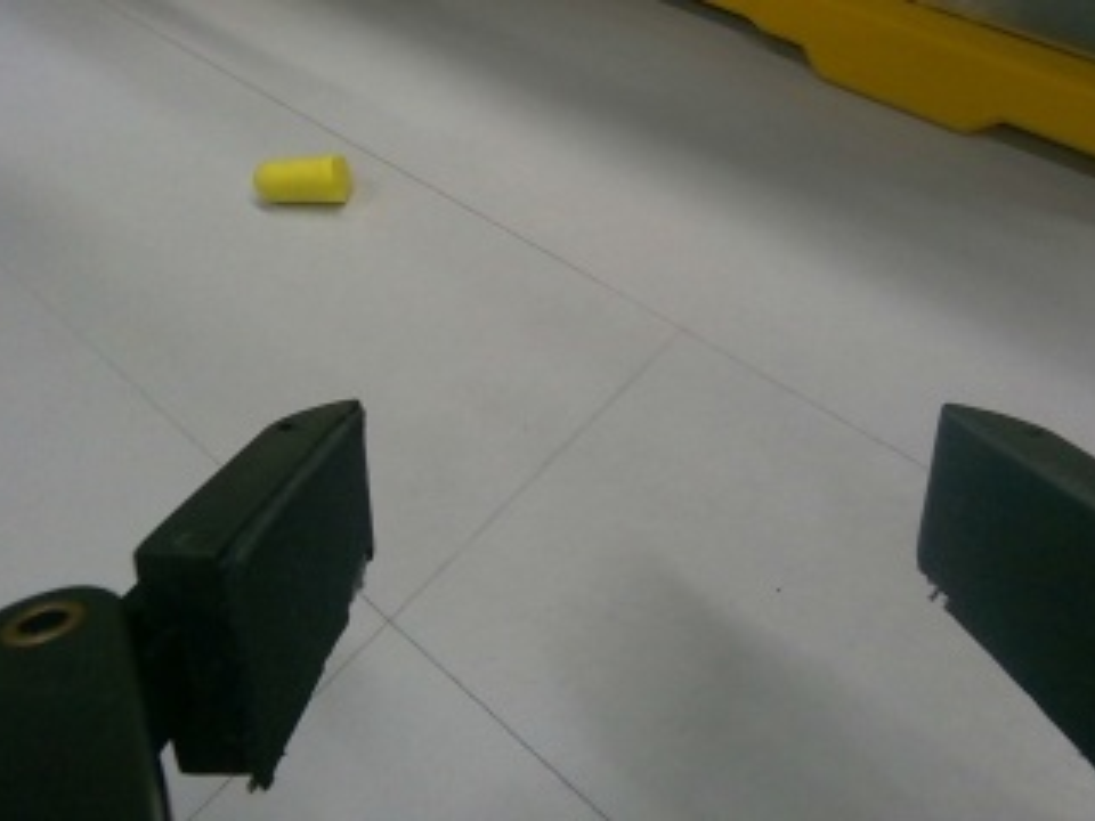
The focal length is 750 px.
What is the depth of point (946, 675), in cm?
13.1
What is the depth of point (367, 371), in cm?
17.1
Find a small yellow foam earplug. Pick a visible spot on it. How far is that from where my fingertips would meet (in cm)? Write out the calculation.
Where the fingertips would meet: at (635, 453), depth ≈ 11.2 cm
Small yellow foam earplug: at (302, 179), depth ≈ 19.7 cm
Forward = object depth − fingertip depth = 19.7 − 11.2 = 8.5 cm
Right of the fingertips ≈ -8.2 cm
Down from the fingertips ≈ -6.8 cm
Distance = √(forward² + right² + down²) = √(8.5² + (-8.2)² + (-6.8)²) = 13.6 cm
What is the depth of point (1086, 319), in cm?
18.0
